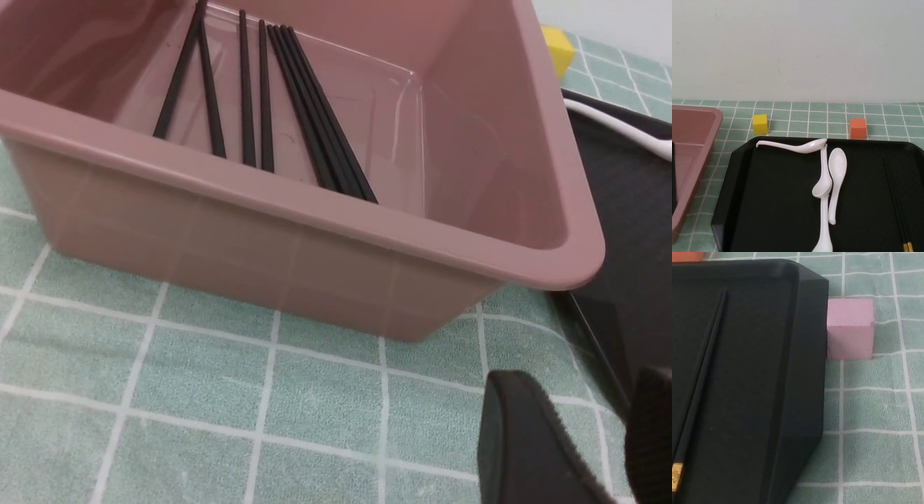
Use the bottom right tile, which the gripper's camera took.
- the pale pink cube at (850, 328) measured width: 3.4 cm
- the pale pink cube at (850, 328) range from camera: 33.1 cm
